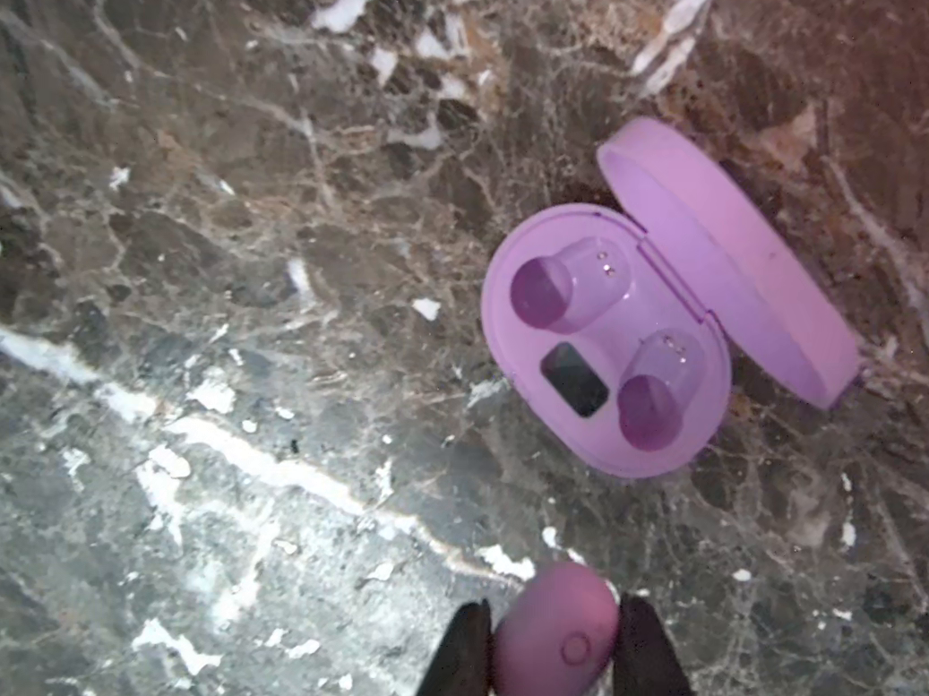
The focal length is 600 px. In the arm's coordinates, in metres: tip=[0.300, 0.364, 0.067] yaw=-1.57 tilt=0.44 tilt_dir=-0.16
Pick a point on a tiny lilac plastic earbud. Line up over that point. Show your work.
Tiny lilac plastic earbud: at (556, 631)
Spot straight below the gripper: (540, 634)
Error right in the picture ≈ 0.002 m
Error up in the picture ≈ 0.005 m
Picture right, in the arm's axes = (cos(yaw), sin(yaw)) = (cos(-1.57), sin(-1.57)) = (0.001, -1.000)
Picture up, in the arm's axes = (-sin(yaw), cos(yaw)) = (1.000, 0.001)
Move = error right × picture right + error up × picture up = 0.002 × (0.001, -1.000) + 0.005 × (1.000, 0.001) = (0.005, -0.002) m
Goal = tip + move = (0.300, 0.364) + (0.005, -0.002) = (0.305, 0.362) m
Length of the move = √(0.005² + (-0.002)²) = 0.005 m
Lined up before moving (within 0.02 m)? 0.005 < 0.02, so yes
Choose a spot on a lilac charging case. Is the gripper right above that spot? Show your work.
Lilac charging case: at (616, 299)
Spot straight below the gripper: (540, 634)
Error right in the picture ≈ 0.019 m
Error up in the picture ≈ 0.047 m
Picture right, in the arm's axes = (cos(yaw), sin(yaw)) = (cos(-1.57), sin(-1.57)) = (0.001, -1.000)
Picture up, in the arm's axes = (-sin(yaw), cos(yaw)) = (1.000, 0.001)
Move = error right × picture right + error up × picture up = 0.019 × (0.001, -1.000) + 0.047 × (1.000, 0.001) = (0.047, -0.019) m
Goal = tip + move = (0.300, 0.364) + (0.047, -0.019) = (0.347, 0.345) m
Length of the move = √(0.047² + (-0.019)²) = 0.051 m
Lined up (within 0.02 m)? 0.051 ≥ 0.02, so no
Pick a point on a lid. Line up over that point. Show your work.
Lid: at (729, 258)
Spot straight below the gripper: (540, 634)
Error right in the picture ≈ 0.029 m
Error up in the picture ≈ 0.055 m
Picture right, in the arm's axes = (cos(yaw), sin(yaw)) = (cos(-1.57), sin(-1.57)) = (0.001, -1.000)
Picture up, in the arm's axes = (-sin(yaw), cos(yaw)) = (1.000, 0.001)
Move = error right × picture right + error up × picture up = 0.029 × (0.001, -1.000) + 0.055 × (1.000, 0.001) = (0.055, -0.029) m
Goal = tip + move = (0.300, 0.364) + (0.055, -0.029) = (0.355, 0.335) m
Length of the move = √(0.055² + (-0.029)²) = 0.062 m
Lined up before moving (within 0.02 m)? 0.062 ≥ 0.02, so no
